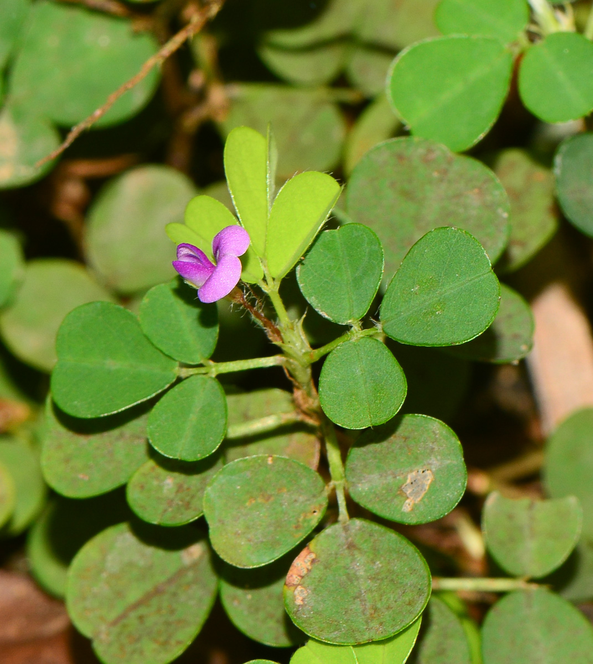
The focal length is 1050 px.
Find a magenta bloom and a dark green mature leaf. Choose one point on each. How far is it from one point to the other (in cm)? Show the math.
Magenta bloom: pixel (209, 271), depth ≈ 6.3 cm
Dark green mature leaf: pixel (426, 196), depth ≈ 7.8 cm
Difference in the image plane ≈ 1.6 cm
Depth difference = 7.8 - 6.3 = 1.5 cm
Distance = sqrt(difference in the image plane^2 + depth difference^2) = sqrt(1.6^2 + 1.5^2) = 2.2 cm
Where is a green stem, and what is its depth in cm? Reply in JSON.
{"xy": [234, 366], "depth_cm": 6.9}
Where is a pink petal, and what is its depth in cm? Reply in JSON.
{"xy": [221, 279], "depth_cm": 6.2}
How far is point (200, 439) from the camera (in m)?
0.07
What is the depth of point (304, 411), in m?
0.07
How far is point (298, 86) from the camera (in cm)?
10.5
